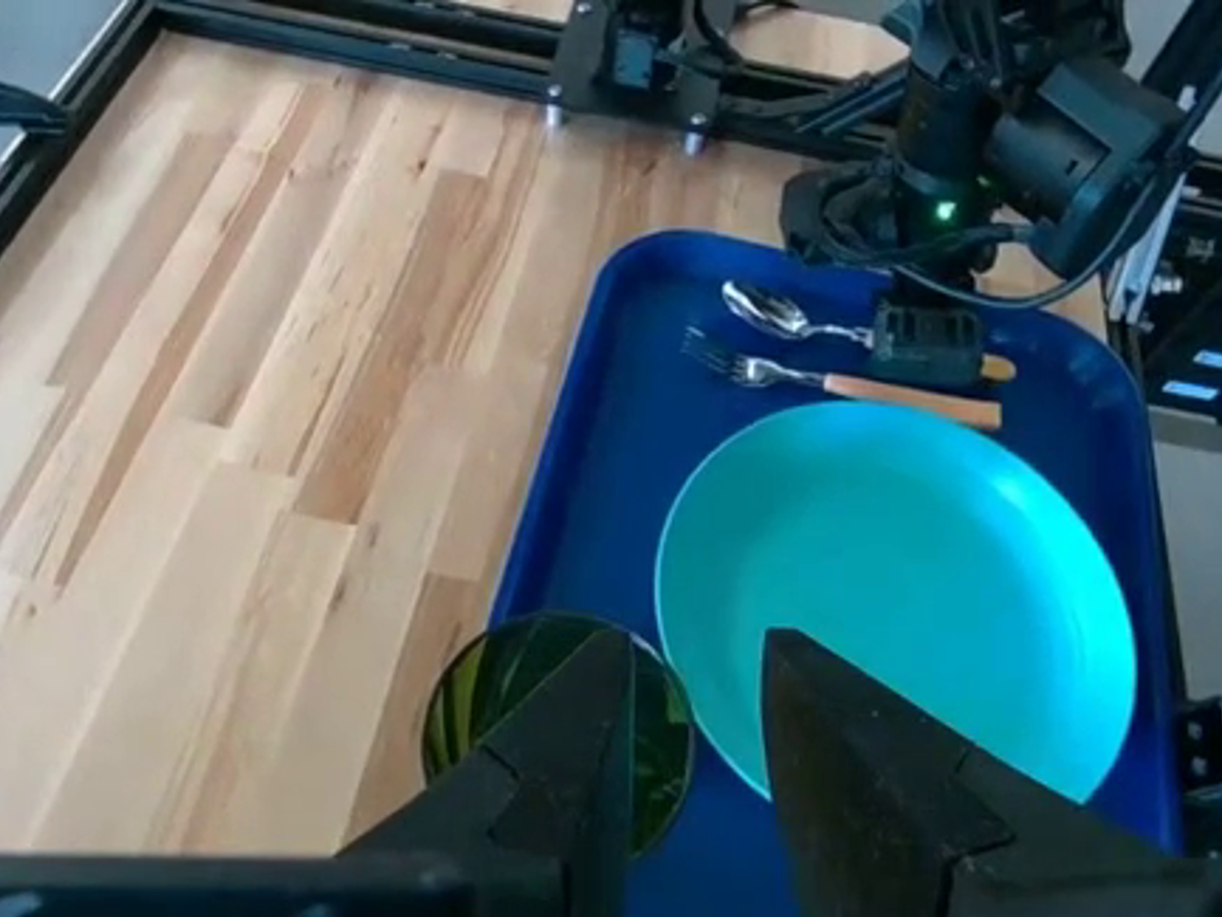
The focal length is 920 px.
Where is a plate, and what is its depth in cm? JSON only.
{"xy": [864, 531], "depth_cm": 53.4}
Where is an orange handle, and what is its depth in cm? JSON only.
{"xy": [977, 413], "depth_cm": 58.1}
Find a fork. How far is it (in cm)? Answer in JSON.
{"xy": [752, 371], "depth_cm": 58.4}
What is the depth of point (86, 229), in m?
0.59
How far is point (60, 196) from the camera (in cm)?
60.4
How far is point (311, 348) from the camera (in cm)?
56.6
